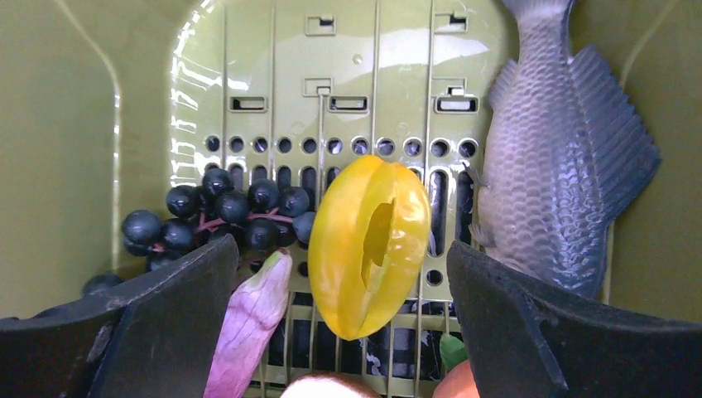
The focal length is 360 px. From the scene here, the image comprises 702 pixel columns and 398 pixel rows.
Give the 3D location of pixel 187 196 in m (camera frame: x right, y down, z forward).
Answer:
(-0.086, -0.003, 0.195)

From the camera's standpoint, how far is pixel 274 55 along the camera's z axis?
0.22 m

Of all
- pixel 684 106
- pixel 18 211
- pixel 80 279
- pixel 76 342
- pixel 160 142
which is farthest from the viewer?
pixel 160 142

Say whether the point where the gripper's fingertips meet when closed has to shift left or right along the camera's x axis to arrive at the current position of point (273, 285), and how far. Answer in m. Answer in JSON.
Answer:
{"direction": "left", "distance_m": 0.034}

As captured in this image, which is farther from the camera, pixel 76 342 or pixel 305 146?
pixel 305 146

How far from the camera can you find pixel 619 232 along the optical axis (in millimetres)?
157

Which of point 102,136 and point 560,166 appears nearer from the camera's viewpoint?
point 560,166

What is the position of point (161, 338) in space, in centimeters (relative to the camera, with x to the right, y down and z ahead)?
(-4.7, 3.5, 9.1)

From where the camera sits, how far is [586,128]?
0.15 meters

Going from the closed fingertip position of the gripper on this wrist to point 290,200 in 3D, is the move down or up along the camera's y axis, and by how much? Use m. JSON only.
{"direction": "up", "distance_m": 0.020}

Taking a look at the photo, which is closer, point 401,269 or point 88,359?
point 88,359

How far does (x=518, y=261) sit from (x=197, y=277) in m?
0.14

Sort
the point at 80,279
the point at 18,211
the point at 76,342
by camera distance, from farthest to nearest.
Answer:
1. the point at 80,279
2. the point at 18,211
3. the point at 76,342

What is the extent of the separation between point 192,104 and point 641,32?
0.23m

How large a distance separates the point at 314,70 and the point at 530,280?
172mm

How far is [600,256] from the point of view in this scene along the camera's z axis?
15.5cm

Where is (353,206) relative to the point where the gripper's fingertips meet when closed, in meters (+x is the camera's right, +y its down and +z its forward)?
(0.006, -0.017, 0.023)

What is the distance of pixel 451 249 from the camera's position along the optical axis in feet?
0.47

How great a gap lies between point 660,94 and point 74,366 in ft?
0.65

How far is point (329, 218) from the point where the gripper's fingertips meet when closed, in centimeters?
3.2

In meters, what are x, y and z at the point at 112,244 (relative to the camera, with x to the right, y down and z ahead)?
(-0.127, 0.023, 0.193)

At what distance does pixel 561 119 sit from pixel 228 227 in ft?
0.58

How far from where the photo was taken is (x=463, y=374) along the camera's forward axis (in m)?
0.17

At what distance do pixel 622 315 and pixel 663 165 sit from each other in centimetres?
9.6

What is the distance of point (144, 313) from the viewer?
0.08m

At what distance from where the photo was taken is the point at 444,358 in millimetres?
197

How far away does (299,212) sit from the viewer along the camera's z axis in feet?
0.68
